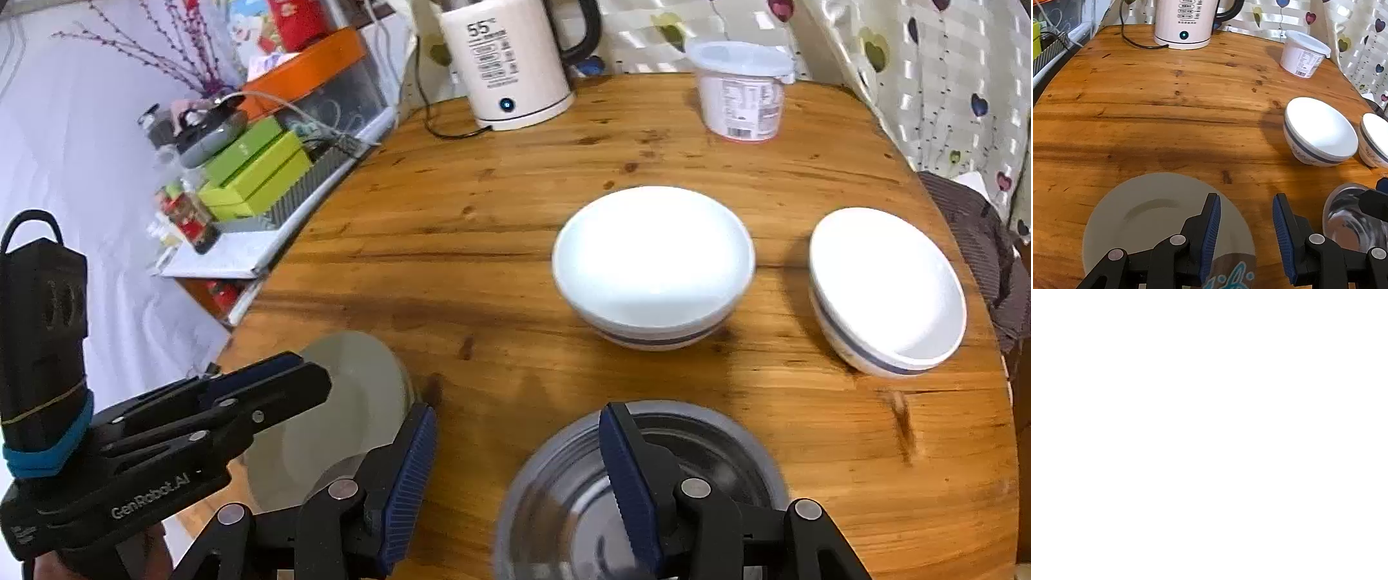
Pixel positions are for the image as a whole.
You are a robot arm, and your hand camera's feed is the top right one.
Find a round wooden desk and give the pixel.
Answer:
(1164, 108)

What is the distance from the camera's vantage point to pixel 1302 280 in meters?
0.060

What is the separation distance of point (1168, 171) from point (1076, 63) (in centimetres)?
34.7

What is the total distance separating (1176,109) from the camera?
0.311 m

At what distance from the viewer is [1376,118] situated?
295mm

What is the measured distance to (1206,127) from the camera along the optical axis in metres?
0.295

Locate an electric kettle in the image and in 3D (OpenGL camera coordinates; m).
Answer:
(1190, 9), at (-0.052, 0.284, -0.378)

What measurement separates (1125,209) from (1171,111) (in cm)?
17.0

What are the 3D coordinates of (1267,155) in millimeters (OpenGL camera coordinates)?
(78, -15, -278)

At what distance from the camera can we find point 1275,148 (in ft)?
0.947

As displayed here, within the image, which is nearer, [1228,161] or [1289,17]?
[1228,161]

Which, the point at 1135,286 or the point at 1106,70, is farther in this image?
the point at 1106,70

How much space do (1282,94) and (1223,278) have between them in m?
0.342

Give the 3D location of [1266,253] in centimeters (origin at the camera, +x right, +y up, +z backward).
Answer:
(5.5, -11.4, -19.1)

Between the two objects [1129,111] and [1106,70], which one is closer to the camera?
[1129,111]

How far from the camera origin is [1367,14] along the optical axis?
18.26 inches

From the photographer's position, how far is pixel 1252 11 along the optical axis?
0.549 metres

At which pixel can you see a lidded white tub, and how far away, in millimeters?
(1303, 54), 401 millimeters

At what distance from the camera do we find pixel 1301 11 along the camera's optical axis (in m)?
0.557

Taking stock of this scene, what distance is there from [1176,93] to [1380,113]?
86.2 cm
